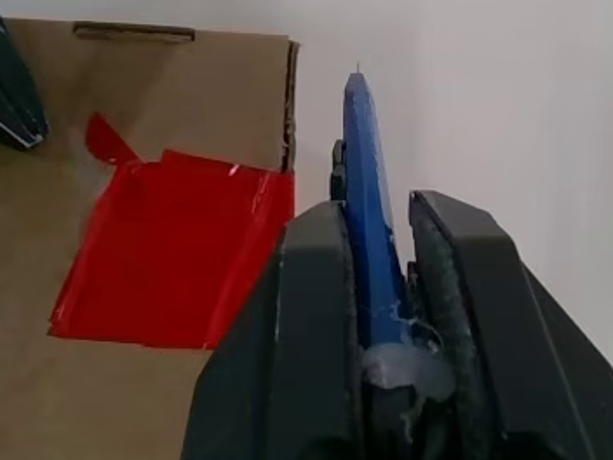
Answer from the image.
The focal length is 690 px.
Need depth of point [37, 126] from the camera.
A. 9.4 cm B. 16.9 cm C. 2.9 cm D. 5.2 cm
B
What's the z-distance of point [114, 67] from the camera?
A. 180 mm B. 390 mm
A
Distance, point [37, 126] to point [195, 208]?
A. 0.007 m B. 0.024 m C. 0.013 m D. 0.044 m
D
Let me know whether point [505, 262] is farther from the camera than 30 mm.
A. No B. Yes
B
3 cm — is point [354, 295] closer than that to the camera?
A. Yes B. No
B
